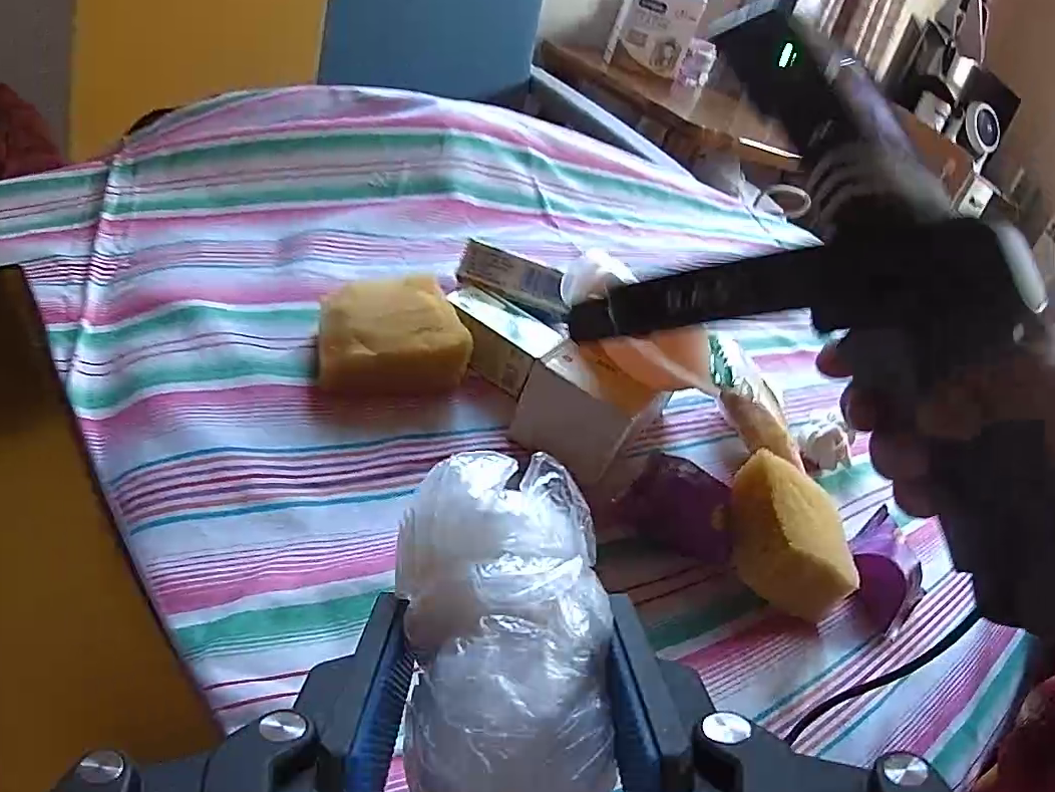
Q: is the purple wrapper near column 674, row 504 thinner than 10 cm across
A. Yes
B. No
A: A.
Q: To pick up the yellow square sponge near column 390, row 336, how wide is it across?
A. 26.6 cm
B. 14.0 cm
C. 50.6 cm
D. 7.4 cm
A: D.
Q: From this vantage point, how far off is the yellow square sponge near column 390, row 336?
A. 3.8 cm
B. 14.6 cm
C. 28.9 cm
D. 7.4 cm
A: C.
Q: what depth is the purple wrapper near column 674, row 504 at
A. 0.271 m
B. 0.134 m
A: A.
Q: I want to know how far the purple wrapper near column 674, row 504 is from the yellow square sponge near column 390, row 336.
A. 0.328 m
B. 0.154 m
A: B.
